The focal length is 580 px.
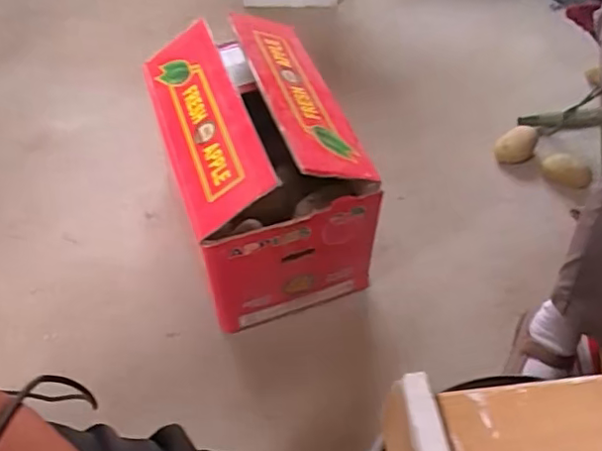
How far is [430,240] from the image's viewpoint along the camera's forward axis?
1079mm

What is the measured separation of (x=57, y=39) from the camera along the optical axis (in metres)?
1.367

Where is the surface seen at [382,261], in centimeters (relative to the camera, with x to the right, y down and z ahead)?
(14.7, 6.4, 104.9)

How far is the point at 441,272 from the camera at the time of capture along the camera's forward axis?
1045 mm

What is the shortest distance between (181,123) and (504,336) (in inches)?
24.37

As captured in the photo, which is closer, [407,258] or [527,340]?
[527,340]

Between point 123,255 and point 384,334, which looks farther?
point 123,255

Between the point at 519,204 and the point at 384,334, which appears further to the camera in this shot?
the point at 519,204

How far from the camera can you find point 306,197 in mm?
870

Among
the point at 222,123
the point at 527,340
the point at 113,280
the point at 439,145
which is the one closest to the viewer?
the point at 222,123

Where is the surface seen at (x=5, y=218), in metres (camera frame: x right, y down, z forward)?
(-0.574, -0.013, 1.117)

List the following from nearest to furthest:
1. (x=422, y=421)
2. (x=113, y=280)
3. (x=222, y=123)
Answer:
(x=422, y=421) < (x=222, y=123) < (x=113, y=280)

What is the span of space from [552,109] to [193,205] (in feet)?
2.918

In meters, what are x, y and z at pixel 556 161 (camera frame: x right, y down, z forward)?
(0.489, -0.123, 1.121)

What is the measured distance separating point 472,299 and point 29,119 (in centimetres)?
100.5

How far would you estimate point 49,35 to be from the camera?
1.381m

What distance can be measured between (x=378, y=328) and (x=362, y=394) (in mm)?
105

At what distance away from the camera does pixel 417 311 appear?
3.259 ft

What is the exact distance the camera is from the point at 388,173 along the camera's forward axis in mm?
1131

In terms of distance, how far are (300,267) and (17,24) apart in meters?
1.031

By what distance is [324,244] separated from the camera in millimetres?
836

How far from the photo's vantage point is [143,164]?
110.5cm

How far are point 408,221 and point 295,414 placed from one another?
42.3cm
